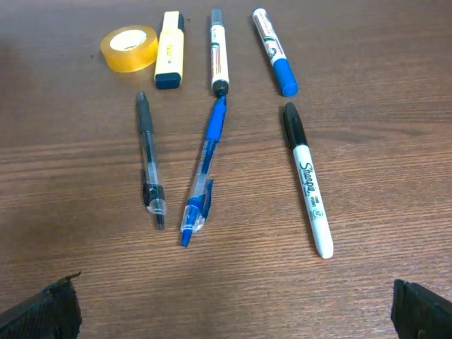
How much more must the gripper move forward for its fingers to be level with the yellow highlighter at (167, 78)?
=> 9.4 in
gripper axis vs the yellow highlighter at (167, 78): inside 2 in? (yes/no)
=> no
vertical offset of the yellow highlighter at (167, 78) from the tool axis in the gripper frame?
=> up 1.2 in
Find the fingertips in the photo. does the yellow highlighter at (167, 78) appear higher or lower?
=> higher
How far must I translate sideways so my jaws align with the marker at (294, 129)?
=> right 1.7 in
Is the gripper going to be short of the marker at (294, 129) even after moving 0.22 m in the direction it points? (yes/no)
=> no
